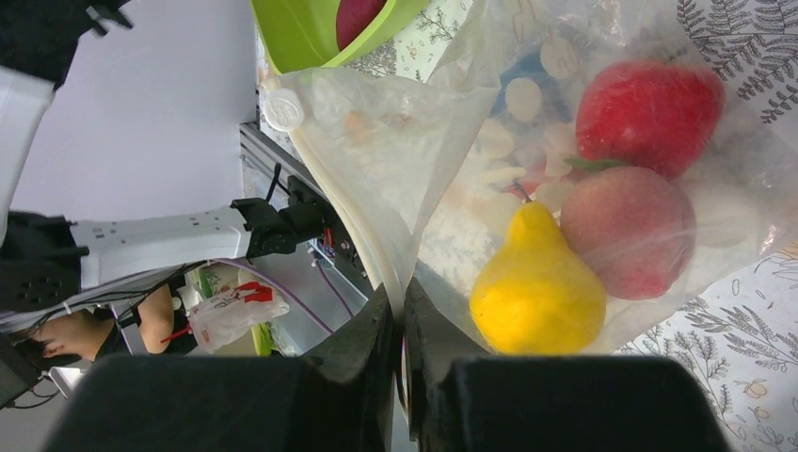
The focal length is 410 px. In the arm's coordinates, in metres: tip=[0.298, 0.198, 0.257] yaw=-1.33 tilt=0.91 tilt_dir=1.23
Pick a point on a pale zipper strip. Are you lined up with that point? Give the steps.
Pale zipper strip: pixel (353, 222)
Where the gripper would land if lowered straight down: (594, 184)
Gap right in the image ≈ -0.011 m
Gap up in the image ≈ 0.023 m (measured parallel to the ground, though from here the point appears below the landing spot)
Image right, in the arm's axes = (cos(yaw), sin(yaw)) = (cos(-1.33), sin(-1.33)) = (0.238, -0.971)
Image up, in the arm's axes = (-sin(yaw), cos(yaw)) = (0.971, 0.238)
Move = gap right × image right + gap up × image up = -0.011 × (0.238, -0.971) + 0.023 × (0.971, 0.238) = (0.020, 0.016) m
New position = tip + move = (0.298, 0.198) + (0.020, 0.016) = (0.318, 0.214) m
Distance to move = √(0.020² + 0.016²) = 0.026 m
Lined up (within 0.02 m)? 0.026 ≥ 0.02, so no
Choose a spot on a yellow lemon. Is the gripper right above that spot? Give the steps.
Yellow lemon: pixel (535, 293)
Where the gripper would land if lowered straight down: (594, 184)
Gap right in the image ≈ 0.007 m (measured parallel to the ground, though from here the point appears left of the landing spot)
Gap up in the image ≈ -0.044 m
Image right, in the arm's axes = (cos(yaw), sin(yaw)) = (cos(-1.33), sin(-1.33)) = (0.238, -0.971)
Image up, in the arm's axes = (-sin(yaw), cos(yaw)) = (0.971, 0.238)
Move = gap right × image right + gap up × image up = 0.007 × (0.238, -0.971) + (-0.044) × (0.971, 0.238) = (-0.041, -0.017) m
New position = tip + move = (0.298, 0.198) + (-0.041, -0.017) = (0.257, 0.181) m
Distance to move = √((-0.041)² + (-0.017)²) = 0.044 m
Lined up (within 0.02 m)? 0.044 ≥ 0.02, so no
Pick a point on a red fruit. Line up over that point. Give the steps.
Red fruit: pixel (649, 104)
Where the gripper would land if lowered straight down: (594, 184)
Gap right in the image ≈ 0.013 m
Gap up in the image ≈ 0.046 m
Image right, in the arm's axes = (cos(yaw), sin(yaw)) = (cos(-1.33), sin(-1.33)) = (0.238, -0.971)
Image up, in the arm's axes = (-sin(yaw), cos(yaw)) = (0.971, 0.238)
Move = gap right × image right + gap up × image up = 0.013 × (0.238, -0.971) + 0.046 × (0.971, 0.238) = (0.048, -0.002) m
New position = tip + move = (0.298, 0.198) + (0.048, -0.002) = (0.346, 0.196) m
Distance to move = √(0.048² + (-0.002)²) = 0.048 m
Lined up before the move (within 0.02 m)? 0.048 ≥ 0.02, so no
